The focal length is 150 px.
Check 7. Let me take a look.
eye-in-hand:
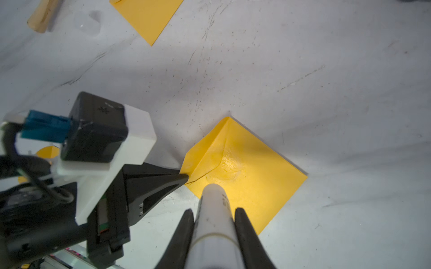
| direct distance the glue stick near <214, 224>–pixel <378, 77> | 21.0 cm. |
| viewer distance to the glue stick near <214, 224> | 7.5 cm. |
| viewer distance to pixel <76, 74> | 27.0 cm. |
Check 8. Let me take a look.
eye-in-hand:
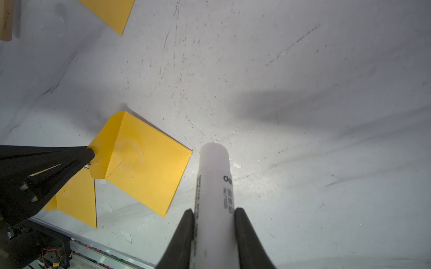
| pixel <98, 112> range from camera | 23.5 cm. |
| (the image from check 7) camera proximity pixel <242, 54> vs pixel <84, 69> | Pixel <242, 54>. |
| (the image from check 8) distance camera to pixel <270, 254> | 18.9 cm. |
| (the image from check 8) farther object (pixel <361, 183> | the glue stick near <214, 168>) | Pixel <361, 183>. |
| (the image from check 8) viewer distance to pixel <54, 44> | 24.0 cm. |
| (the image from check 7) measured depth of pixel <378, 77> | 15.5 cm. |
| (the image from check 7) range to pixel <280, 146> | 18.2 cm. |
